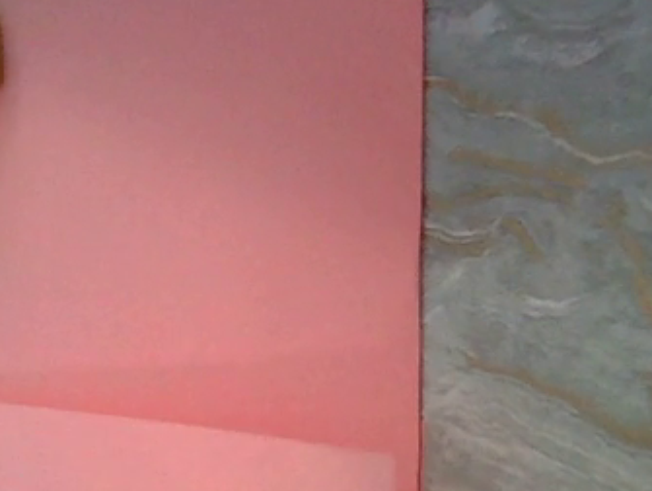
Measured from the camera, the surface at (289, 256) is 12.5 cm away.
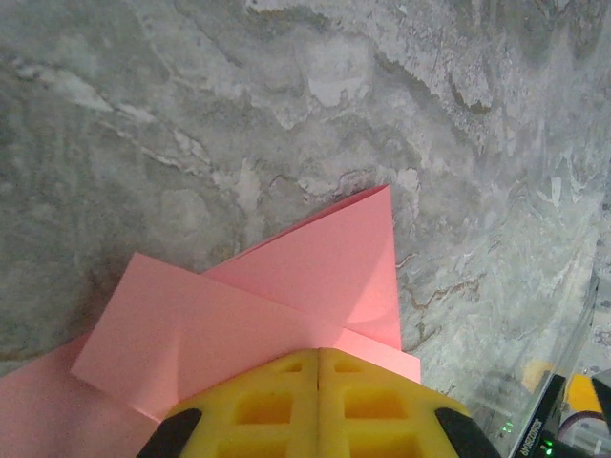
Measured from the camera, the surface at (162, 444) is 5.5 cm away.
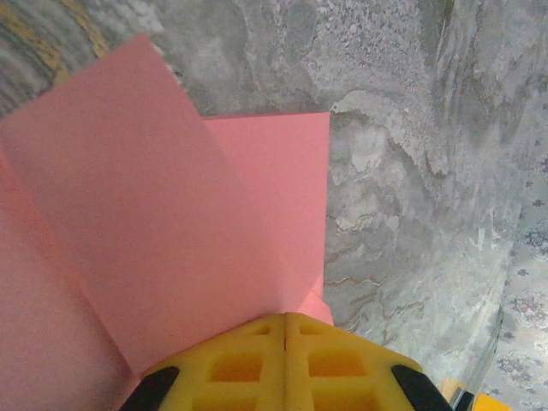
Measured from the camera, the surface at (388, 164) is 13.0 cm away.
